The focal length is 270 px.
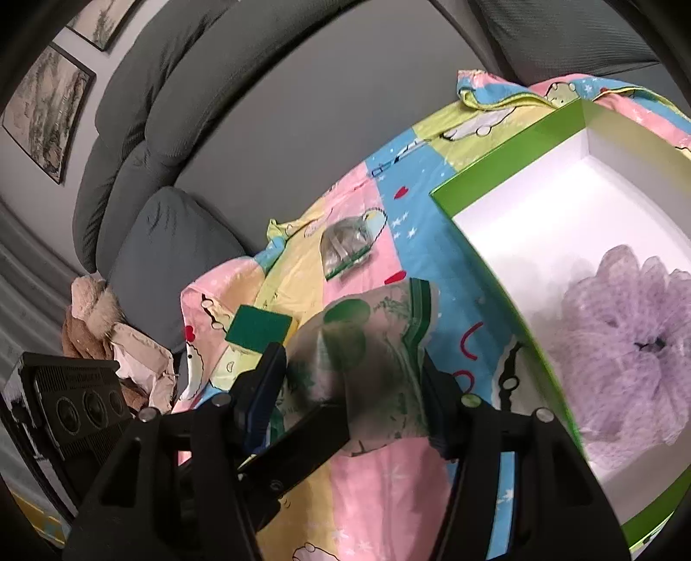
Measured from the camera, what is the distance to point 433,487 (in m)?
0.140

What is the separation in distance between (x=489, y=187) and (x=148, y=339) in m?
0.873

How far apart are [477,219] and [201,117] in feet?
1.923

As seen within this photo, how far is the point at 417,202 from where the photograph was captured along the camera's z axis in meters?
0.333

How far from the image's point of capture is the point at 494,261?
207mm

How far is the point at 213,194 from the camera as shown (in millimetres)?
587

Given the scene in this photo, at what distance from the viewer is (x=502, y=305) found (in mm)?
169

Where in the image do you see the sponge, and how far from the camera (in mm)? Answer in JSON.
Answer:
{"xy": [259, 328], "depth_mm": 347}

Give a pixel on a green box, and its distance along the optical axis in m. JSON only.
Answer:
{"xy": [509, 171], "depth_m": 0.186}

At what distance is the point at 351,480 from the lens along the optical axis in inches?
7.33

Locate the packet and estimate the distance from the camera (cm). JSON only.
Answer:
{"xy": [346, 250], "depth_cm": 30.9}

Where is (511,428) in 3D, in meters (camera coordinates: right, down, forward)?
(0.053, 0.048, 0.065)

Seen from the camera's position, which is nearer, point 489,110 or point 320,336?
point 320,336

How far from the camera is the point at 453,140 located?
35.8 cm

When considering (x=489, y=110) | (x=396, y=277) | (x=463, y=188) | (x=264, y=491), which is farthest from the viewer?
(x=489, y=110)

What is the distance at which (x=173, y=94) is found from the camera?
387 millimetres

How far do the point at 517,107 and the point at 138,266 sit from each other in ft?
2.805

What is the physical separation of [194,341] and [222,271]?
0.496 ft

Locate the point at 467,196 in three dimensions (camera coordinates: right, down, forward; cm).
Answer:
(10.1, -7.2, 20.0)

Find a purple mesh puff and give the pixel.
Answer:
(621, 337)

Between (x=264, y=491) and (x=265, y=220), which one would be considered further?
(x=265, y=220)
